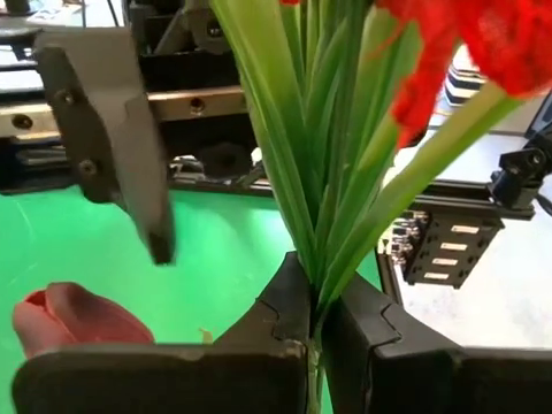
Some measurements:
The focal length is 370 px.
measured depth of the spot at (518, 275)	1839mm
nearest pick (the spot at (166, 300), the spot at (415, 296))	the spot at (166, 300)
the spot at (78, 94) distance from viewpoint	112mm
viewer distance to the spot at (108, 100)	107mm
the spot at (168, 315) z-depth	461mm
